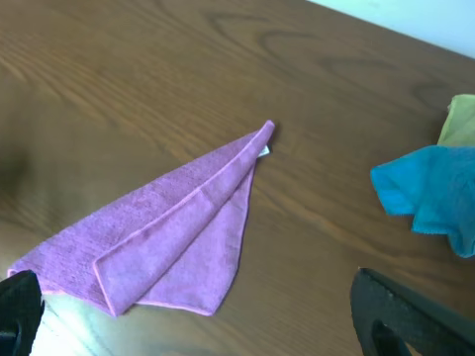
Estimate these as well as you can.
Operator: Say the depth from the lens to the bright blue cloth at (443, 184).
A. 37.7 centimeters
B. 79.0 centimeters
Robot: A. 37.7 centimeters
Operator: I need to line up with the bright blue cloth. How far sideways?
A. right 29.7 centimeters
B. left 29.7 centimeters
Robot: A. right 29.7 centimeters
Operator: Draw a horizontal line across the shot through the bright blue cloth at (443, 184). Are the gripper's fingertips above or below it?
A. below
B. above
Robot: A. below
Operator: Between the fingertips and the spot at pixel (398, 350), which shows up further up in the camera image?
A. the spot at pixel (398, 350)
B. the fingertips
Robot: B. the fingertips
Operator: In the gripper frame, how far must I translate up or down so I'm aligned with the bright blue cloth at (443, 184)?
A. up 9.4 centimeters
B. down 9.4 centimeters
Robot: B. down 9.4 centimeters
